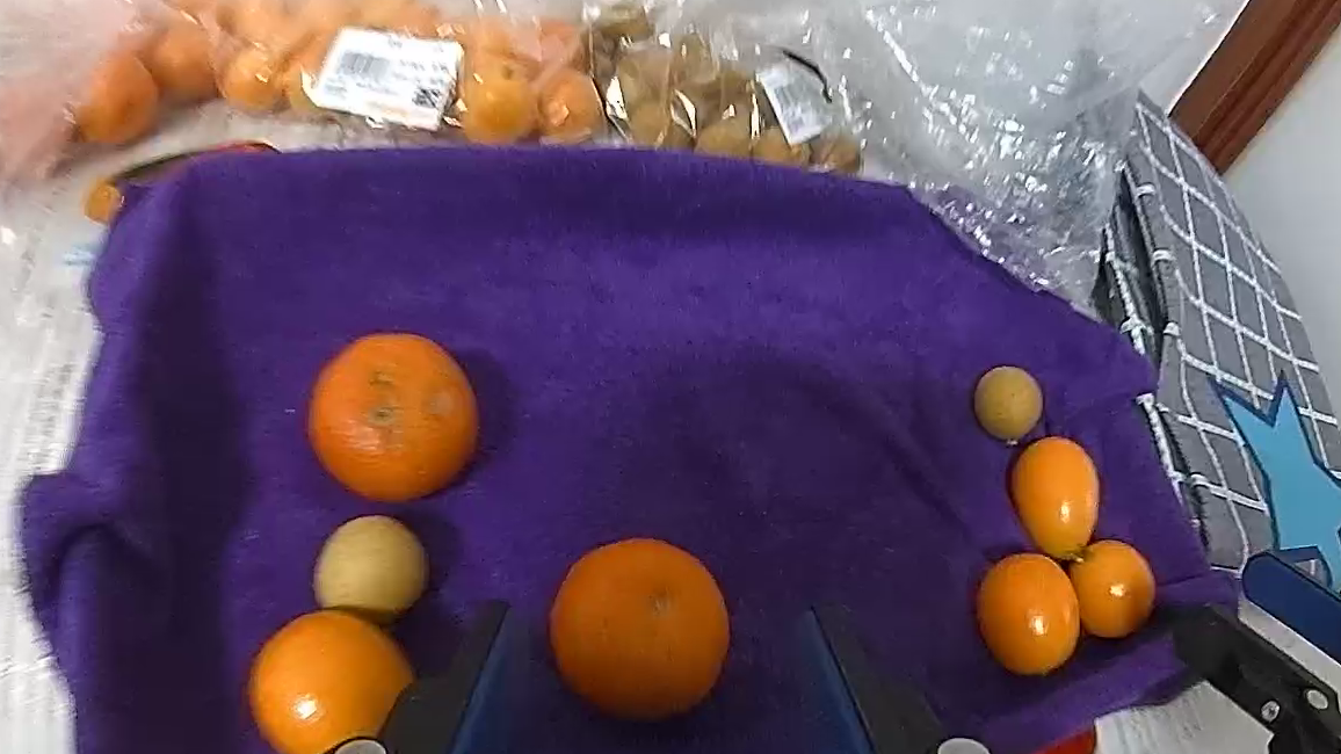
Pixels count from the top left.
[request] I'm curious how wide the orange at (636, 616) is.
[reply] ~3.9 centimeters
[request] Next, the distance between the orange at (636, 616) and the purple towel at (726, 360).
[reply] ~11.0 centimeters
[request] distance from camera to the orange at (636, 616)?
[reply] ~14.5 centimeters
